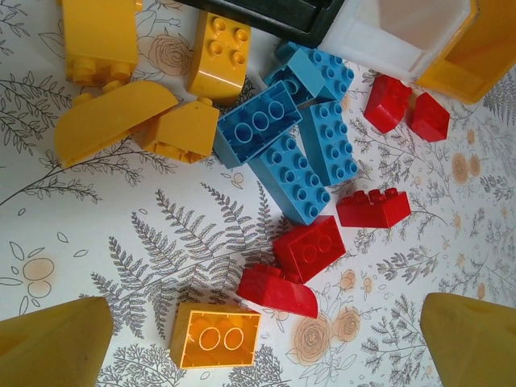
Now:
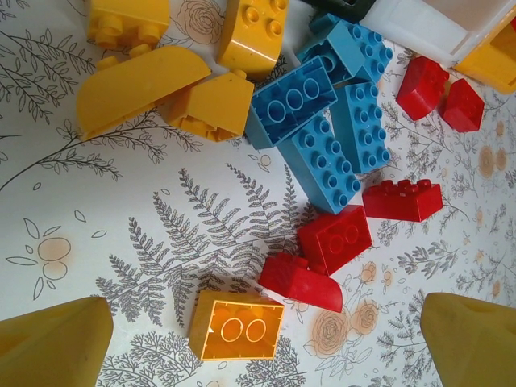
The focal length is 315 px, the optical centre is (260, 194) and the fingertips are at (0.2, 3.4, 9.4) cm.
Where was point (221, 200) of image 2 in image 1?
[197, 217]
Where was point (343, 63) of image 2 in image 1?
[305, 85]
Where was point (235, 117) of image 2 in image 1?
[202, 140]
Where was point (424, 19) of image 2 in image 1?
[378, 42]
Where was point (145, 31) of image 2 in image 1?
[116, 69]
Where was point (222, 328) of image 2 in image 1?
[200, 337]
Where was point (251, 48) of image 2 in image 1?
[218, 77]
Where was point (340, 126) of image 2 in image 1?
[310, 142]
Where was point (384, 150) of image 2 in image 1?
[353, 162]
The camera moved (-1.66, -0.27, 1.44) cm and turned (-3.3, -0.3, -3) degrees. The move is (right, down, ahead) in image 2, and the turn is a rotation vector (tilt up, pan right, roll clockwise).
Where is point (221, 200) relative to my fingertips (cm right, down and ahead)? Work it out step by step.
Match in image 1: (197, 217)
Lens distortion: small
Without the rotation = (197, 217) rotated by (3.3, 0.3, 3) degrees = (198, 196)
Shift in x = 198 - 221 = -23 px
Pixels from centre = 198 - 260 = -62 px
Depth = (focal length * move right - pixels from centre * move ahead) / shift = (315 * (-1.66) - (-62) * 1.44) / (-23) = (-522.9 - (-89.28)) / (-23) = -433.62 / (-23) = 18.9 cm
Right of the camera = (x - centre x) * depth / focal length = (221 - 260) * 18.9 / 315 = -2.3 cm
Down from the camera = (y - centre y) * depth / focal length = (200 - 194) * 18.9 / 315 = 0.4 cm
Offset = (right, down, depth) - fingertips = (-2.3, 0.4, 18.9) - (0.2, 3.4, 9.4) = (-2.5, -3.0, 9.5) cm
Between the fingers? no
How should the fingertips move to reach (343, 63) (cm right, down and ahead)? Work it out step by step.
Match in image 1: (305, 85)
Lens distortion: small
Without the rotation = (305, 85) rotated by (3.3, 0.3, 3) degrees = (314, 67)
Shift in x = 314 - 343 = -29 px
Pixels from centre = 314 - 260 = 54 px
Depth = (focal length * move right - pixels from centre * move ahead) / shift = (315 * (-1.66) - 54 * 1.44) / (-29) = (-522.9 - 77.76) / (-29) = -600.66 / (-29) = 20.7 cm
Right of the camera = (x - centre x) * depth / focal length = (343 - 260) * 20.7 / 315 = 5.5 cm
Down from the camera = (y - centre y) * depth / focal length = (63 - 194) * 20.7 / 315 = -8.6 cm
Offset = (right, down, depth) - fingertips = (5.5, -8.6, 20.7) - (0.2, 3.4, 9.4) = (5.3, -12.0, 11.3) cm
Between the fingers? no
